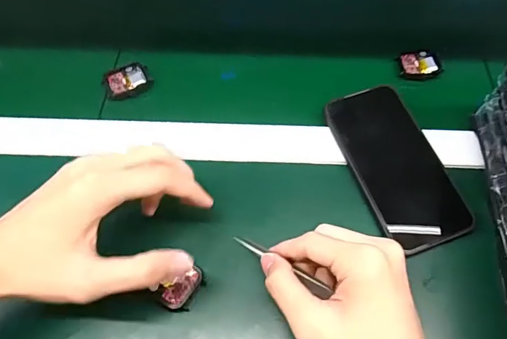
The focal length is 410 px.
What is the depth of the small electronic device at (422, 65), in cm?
45.2
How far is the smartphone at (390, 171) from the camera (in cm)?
38.0
